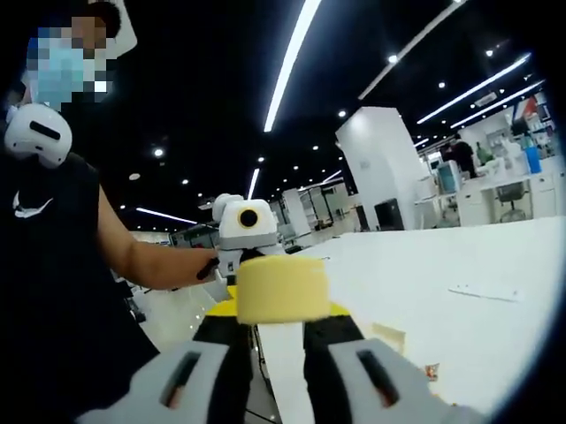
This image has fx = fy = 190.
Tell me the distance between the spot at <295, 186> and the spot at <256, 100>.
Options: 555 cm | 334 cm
334 cm
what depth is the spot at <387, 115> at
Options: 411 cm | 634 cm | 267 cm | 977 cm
267 cm
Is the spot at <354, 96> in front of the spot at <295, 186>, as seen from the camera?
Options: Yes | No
Yes
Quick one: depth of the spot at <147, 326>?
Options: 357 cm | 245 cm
245 cm
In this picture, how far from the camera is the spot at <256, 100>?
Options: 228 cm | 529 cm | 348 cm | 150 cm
228 cm
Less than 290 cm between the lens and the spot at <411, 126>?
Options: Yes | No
No
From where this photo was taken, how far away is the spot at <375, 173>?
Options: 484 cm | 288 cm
288 cm
